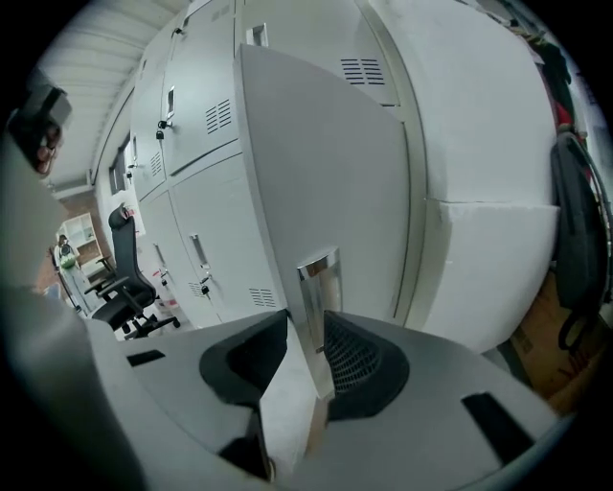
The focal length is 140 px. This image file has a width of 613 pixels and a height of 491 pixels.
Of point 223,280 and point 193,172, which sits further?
point 223,280

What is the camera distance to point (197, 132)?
0.234 metres

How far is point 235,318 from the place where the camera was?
0.446 meters

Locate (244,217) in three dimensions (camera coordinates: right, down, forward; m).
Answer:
(-0.131, -0.057, 0.290)

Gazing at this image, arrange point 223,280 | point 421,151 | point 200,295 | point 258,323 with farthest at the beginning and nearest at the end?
1. point 200,295
2. point 223,280
3. point 421,151
4. point 258,323

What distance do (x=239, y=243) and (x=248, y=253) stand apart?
3.2cm

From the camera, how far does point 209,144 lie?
0.241 m

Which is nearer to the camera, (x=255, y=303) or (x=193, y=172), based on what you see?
(x=193, y=172)

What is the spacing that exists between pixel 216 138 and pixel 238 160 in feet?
0.258

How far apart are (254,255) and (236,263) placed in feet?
0.216

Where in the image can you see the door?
(326, 162)

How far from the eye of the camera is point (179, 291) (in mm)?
479

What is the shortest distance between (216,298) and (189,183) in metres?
0.364

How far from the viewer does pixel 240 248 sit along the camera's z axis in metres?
0.323

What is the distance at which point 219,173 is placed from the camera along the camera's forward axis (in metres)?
0.263

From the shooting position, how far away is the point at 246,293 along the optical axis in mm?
379

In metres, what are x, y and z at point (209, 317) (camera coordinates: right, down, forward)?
(-0.404, 0.308, 0.495)

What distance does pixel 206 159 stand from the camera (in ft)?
0.839
